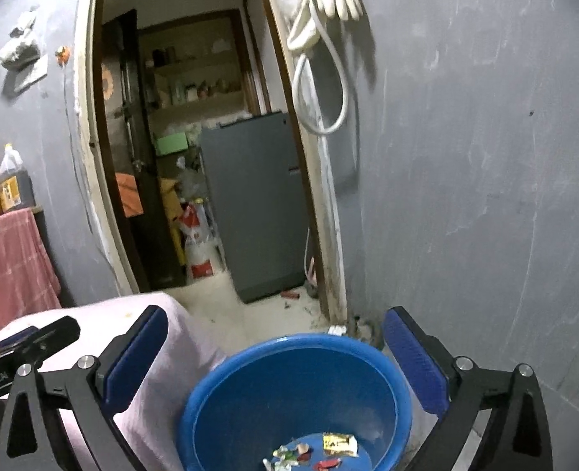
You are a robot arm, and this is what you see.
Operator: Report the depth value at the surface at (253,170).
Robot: 1095 millimetres
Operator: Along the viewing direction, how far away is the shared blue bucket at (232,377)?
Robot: 323 millimetres
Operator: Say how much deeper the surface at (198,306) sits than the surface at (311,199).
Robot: 446 millimetres
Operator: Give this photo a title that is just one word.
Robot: Sorting
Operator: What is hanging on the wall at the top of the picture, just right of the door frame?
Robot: It is a looped white hose or cord, with what looks like a pale glove beside it.
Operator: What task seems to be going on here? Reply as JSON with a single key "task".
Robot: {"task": "picking up or dropping small items in a round container"}
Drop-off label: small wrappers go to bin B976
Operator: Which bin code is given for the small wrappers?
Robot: The small wrappers go to bin B976.
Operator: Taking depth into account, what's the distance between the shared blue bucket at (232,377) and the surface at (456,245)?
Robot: 494 millimetres
